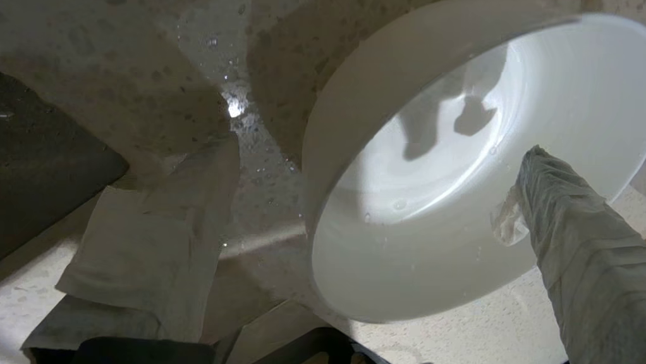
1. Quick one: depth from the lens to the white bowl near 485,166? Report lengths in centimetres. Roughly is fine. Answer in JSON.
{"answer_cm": 18}
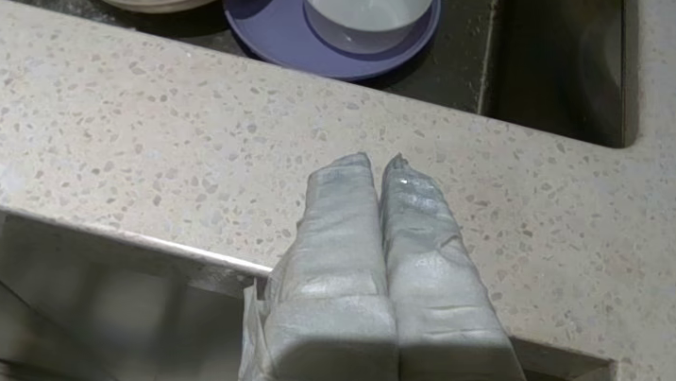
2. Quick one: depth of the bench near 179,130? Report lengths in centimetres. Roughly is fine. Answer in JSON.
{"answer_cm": 26}
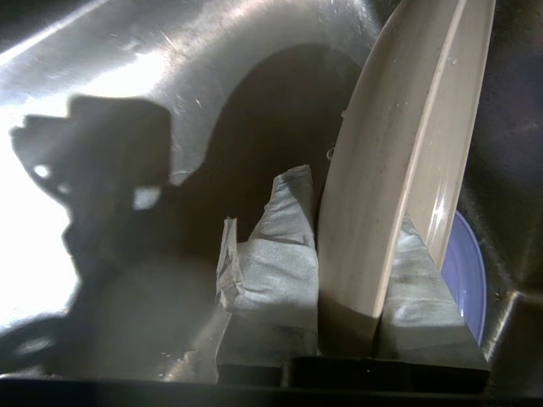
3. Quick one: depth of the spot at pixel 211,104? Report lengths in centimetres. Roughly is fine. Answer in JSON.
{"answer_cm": 21}
